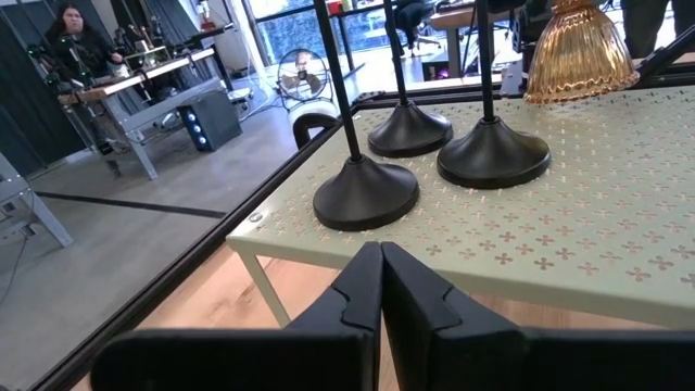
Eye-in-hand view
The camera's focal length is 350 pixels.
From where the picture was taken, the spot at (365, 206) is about 20.3 centimetres away.
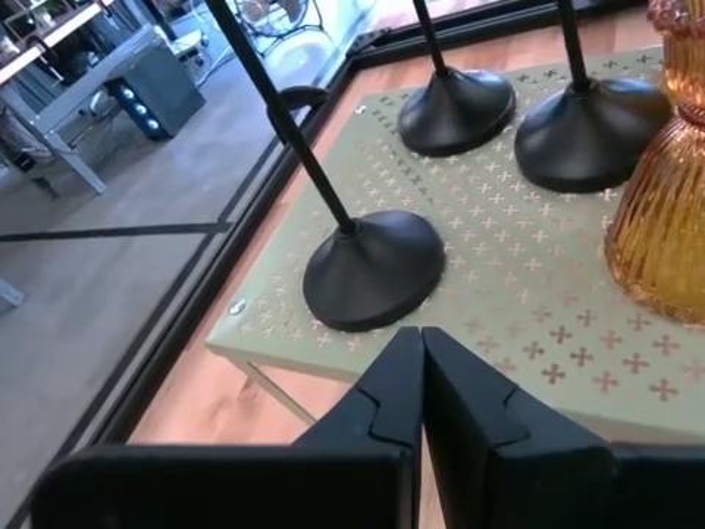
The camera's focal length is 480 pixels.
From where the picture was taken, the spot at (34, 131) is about 333.6 centimetres away.
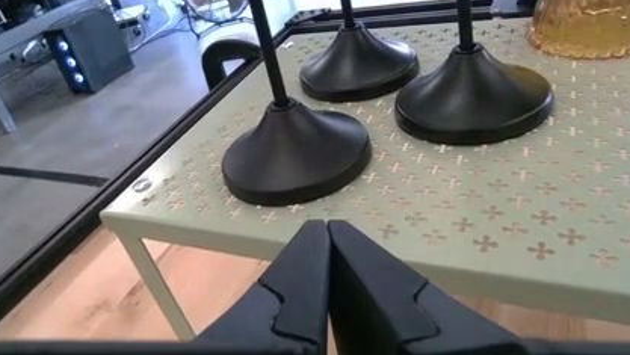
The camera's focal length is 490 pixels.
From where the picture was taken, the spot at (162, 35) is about 445.5 centimetres away.
